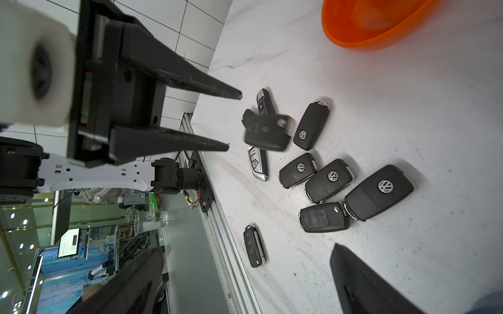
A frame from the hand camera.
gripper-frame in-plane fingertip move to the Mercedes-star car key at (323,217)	103 mm right / 82 mm down
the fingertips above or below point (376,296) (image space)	above
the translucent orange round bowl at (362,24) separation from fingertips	272 mm
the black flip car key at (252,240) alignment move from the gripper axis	13 mm right / 196 mm down
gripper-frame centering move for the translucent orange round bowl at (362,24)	141 mm right / 127 mm up
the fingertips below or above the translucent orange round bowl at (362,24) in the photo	below
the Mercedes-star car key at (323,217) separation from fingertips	172 mm
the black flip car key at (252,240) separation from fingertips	261 mm
